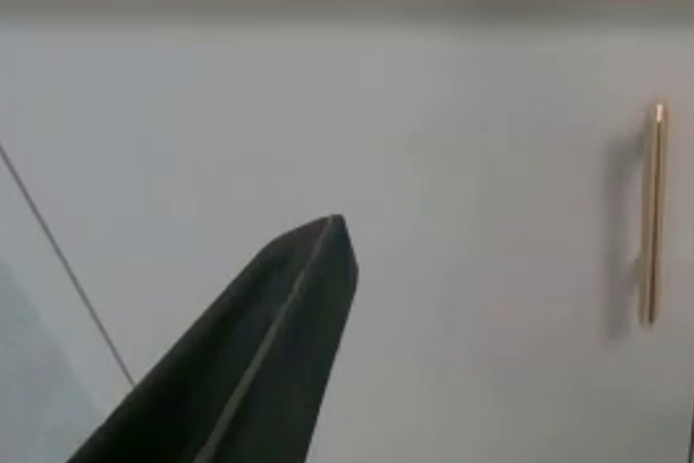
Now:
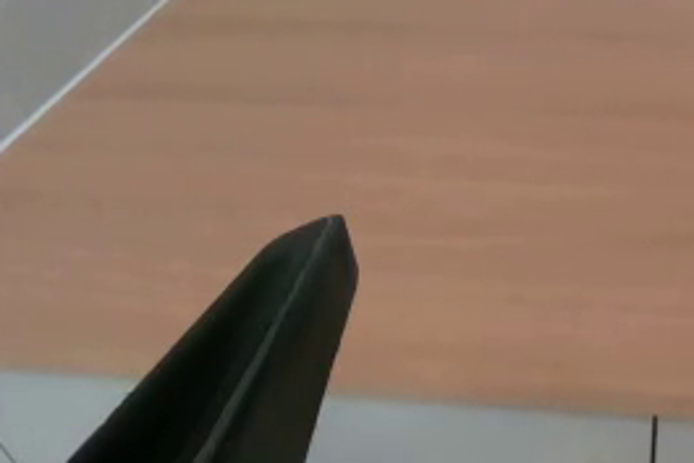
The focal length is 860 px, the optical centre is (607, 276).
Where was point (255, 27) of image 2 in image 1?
out of view
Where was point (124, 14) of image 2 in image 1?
out of view
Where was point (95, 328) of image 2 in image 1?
out of view
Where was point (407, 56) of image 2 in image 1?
out of view
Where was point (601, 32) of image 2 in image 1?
out of view
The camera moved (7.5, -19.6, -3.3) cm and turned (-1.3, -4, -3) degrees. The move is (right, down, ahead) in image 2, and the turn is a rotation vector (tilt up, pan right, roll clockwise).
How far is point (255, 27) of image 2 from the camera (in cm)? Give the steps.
Match in image 1: out of view, so can't triangulate
Depth ≈ 65.2 cm
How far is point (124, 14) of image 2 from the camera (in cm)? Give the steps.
Match in image 1: out of view, so can't triangulate
Depth ≈ 64.6 cm
